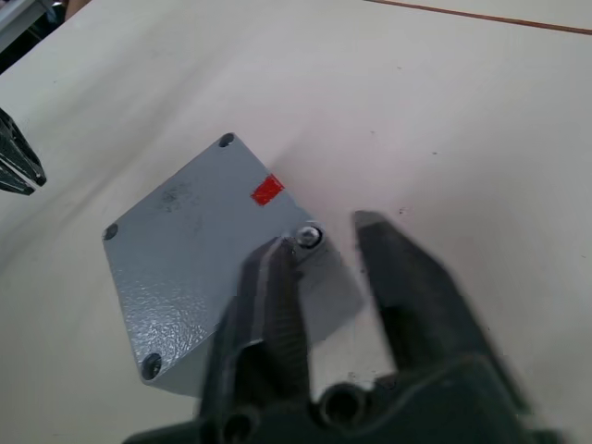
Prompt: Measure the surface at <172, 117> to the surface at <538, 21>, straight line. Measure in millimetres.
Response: About 238 mm.

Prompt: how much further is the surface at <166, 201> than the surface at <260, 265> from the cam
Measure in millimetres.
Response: Approximately 47 mm.

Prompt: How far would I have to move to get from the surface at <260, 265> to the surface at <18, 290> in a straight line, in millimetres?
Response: 199 mm

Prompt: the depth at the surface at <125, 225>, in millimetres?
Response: Somewhere near 142 mm.

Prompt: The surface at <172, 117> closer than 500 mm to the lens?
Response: yes

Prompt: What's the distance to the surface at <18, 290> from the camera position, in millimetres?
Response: About 213 mm from the camera.

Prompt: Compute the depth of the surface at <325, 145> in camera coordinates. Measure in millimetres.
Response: 186 mm or so.

